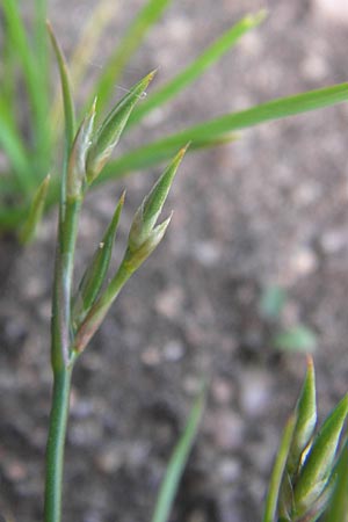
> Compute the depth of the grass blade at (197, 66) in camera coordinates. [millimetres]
The z-distance from the camera to the grass blade at (197, 66) is 132 mm.
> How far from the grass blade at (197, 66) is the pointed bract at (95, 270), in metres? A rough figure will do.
The pointed bract at (95, 270) and the grass blade at (197, 66) sit about 0.05 m from each other.
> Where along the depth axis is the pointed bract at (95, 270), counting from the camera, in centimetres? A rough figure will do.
The depth of the pointed bract at (95, 270) is 9 cm.
